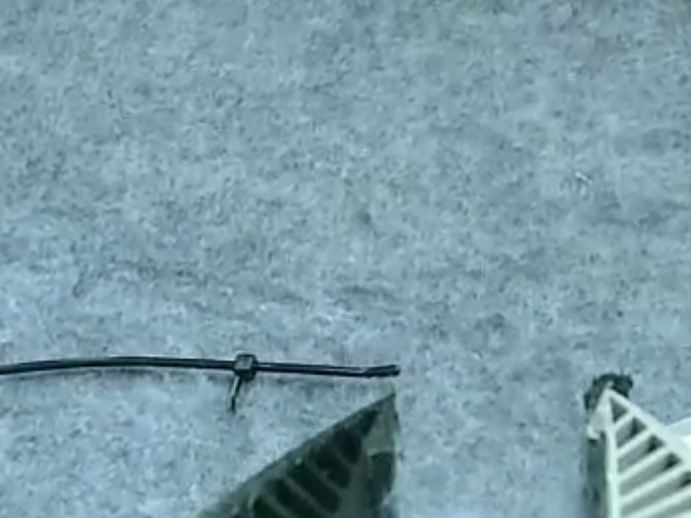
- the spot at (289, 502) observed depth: 10.9 centimetres.
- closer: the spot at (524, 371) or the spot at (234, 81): The spot at (524, 371).
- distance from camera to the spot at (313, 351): 20.4 centimetres.
